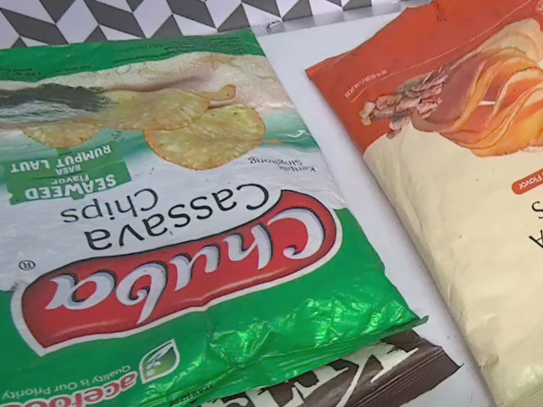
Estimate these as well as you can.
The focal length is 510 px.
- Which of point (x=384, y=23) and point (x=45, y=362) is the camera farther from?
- point (x=384, y=23)
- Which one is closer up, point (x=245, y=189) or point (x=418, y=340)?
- point (x=418, y=340)
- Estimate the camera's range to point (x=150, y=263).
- roughly 306 mm
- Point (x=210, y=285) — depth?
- roughly 284 mm
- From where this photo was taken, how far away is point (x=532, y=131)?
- roughly 308 mm
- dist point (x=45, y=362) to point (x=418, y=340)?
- roughly 164 mm
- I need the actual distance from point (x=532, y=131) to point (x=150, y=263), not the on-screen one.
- roughly 231 mm
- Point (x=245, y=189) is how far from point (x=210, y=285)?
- roughly 68 mm
